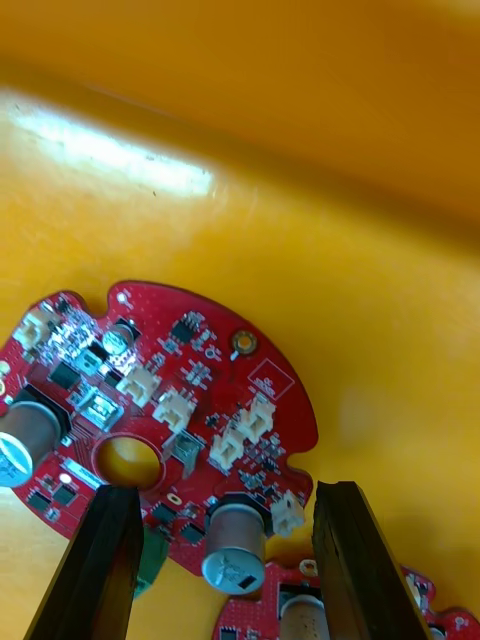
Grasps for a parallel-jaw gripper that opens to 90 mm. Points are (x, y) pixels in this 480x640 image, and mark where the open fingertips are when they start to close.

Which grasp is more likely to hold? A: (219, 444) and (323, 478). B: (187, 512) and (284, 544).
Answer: B

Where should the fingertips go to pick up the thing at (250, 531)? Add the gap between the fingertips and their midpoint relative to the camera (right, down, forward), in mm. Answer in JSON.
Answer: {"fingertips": [[168, 542], [302, 524]], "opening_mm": 39, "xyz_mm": [1, 64, 112]}

